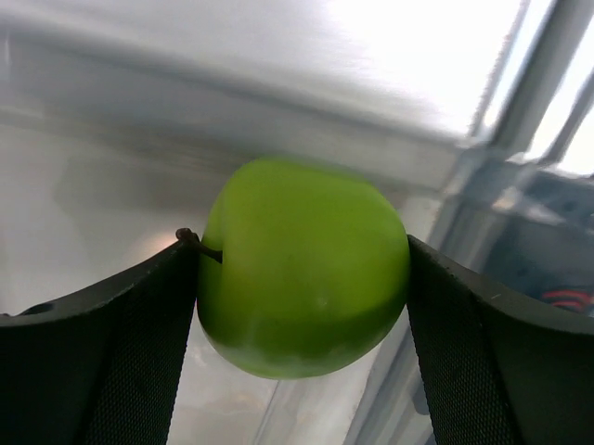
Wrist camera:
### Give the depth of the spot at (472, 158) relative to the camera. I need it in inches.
About 7.1 in

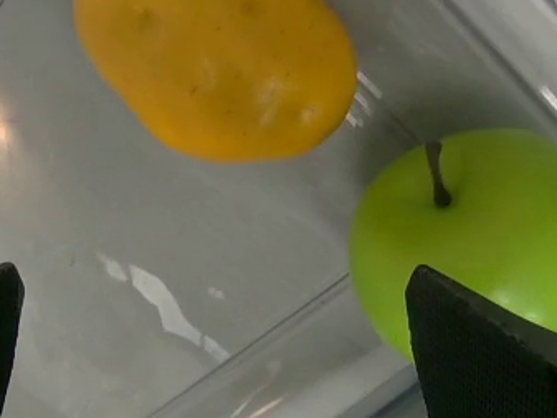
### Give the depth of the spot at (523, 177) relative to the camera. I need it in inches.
About 7.6 in

